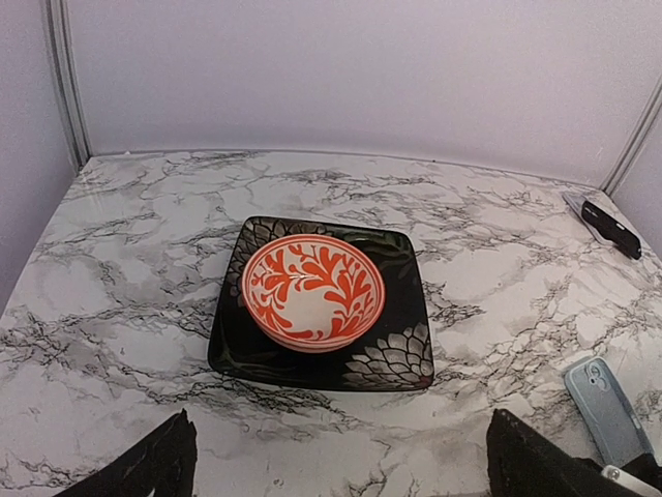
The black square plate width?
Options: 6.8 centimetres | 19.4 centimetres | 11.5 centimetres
19.4 centimetres
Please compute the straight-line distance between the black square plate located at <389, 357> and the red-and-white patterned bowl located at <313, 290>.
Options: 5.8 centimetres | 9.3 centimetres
9.3 centimetres
